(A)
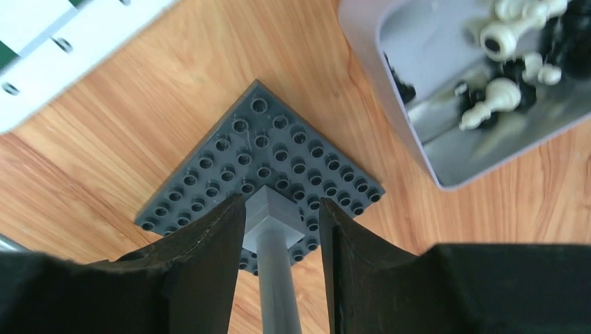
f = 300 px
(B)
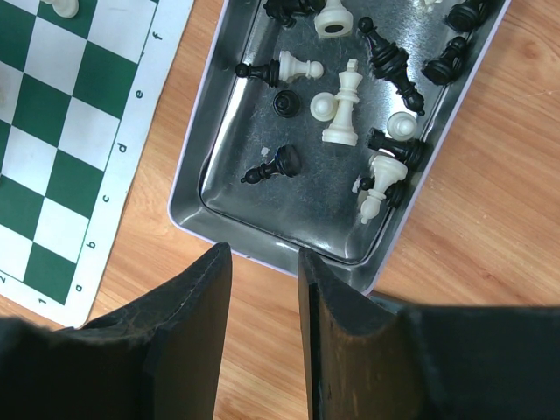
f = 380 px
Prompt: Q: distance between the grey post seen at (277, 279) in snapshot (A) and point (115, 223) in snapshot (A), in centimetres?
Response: 12.6 cm

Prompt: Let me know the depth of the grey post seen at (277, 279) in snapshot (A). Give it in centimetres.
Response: 16.3 cm

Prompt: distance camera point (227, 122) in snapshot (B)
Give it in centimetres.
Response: 22.7 cm

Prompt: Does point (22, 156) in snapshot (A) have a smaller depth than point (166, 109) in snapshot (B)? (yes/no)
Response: yes

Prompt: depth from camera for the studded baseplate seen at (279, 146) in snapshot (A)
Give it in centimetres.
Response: 18.3 cm

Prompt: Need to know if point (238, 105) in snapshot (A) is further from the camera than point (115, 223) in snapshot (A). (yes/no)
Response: no

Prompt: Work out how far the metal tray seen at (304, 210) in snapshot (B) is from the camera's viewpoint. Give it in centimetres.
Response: 23.4 cm

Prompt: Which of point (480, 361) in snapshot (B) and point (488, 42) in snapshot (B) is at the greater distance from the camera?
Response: point (488, 42) in snapshot (B)

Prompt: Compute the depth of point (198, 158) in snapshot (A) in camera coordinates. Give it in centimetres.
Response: 17.9 cm

